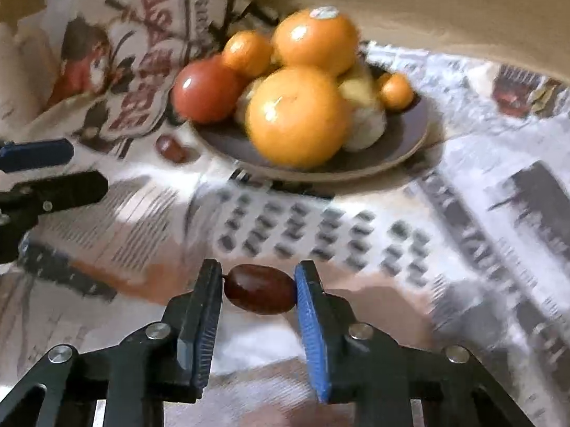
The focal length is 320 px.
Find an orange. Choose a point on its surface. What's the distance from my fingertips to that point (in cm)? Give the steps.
Where the fingertips would meet: pixel (258, 281), depth ≈ 12.9 cm
Orange: pixel (297, 120), depth ≈ 17.2 cm
Ahead = object depth − fingertip depth = 17.2 − 12.9 = 4.3 cm
Right of the fingertips ≈ 2.2 cm
Down from the fingertips ≈ -7.5 cm
Distance = √(ahead² + right² + down²) = √(4.3² + 2.2² + (-7.5)²) = 8.9 cm
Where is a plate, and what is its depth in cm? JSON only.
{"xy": [405, 134], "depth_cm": 21.3}
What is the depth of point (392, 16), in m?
0.318
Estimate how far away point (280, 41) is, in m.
0.222
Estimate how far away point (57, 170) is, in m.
0.223
